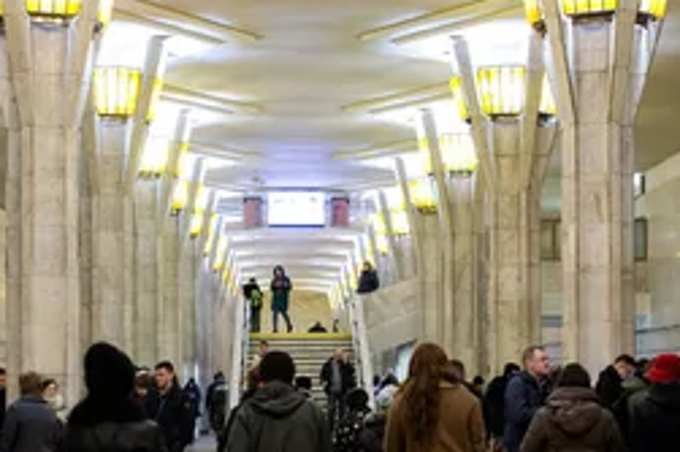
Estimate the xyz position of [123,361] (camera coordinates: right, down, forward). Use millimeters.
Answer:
(-783, 489, 7018)

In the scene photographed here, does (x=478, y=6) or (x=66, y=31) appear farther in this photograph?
(x=478, y=6)

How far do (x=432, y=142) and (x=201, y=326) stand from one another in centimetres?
2736

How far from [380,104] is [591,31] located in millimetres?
14855

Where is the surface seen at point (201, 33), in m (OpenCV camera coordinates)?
(-2.03, -2.82, 28.62)

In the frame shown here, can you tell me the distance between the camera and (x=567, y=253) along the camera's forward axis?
74.9 feet

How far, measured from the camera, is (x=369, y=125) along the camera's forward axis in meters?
40.8

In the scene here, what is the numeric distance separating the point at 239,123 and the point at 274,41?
35.0 feet

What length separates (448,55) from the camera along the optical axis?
31.1 m

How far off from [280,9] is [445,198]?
1266cm

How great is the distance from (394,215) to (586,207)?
37.1 m

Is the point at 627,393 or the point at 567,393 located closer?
the point at 567,393

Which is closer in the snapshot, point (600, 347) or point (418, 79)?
point (600, 347)

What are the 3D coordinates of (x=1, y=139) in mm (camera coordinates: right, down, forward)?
(-6194, -1587, 35534)

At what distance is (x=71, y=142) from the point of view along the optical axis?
21.9m

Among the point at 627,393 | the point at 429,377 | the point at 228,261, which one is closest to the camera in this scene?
the point at 429,377

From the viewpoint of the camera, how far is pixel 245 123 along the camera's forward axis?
40.5 meters

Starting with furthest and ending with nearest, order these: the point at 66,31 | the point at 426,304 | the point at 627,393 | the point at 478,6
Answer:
1. the point at 426,304
2. the point at 478,6
3. the point at 66,31
4. the point at 627,393

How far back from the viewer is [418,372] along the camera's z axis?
1007 cm

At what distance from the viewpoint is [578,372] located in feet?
35.9

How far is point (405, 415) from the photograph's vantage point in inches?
400

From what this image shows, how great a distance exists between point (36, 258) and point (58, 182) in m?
0.89

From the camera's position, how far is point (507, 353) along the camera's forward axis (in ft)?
98.7
